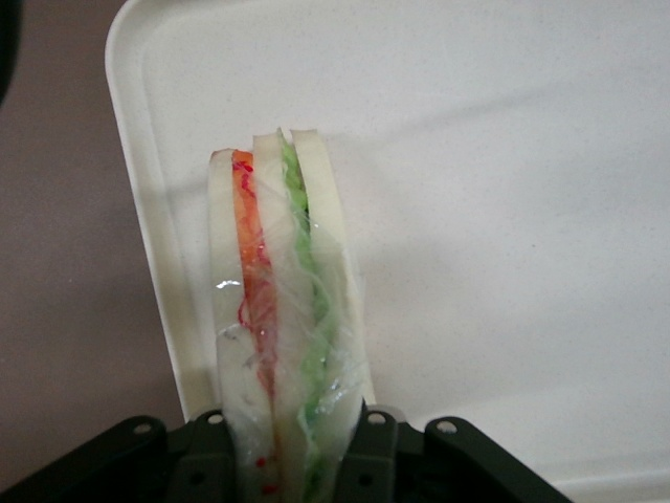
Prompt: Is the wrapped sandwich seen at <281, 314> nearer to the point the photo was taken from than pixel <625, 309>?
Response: yes

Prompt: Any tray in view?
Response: yes

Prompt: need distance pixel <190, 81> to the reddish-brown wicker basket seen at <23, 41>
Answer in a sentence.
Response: I'd need a view that shows the reddish-brown wicker basket, and this one doesn't.

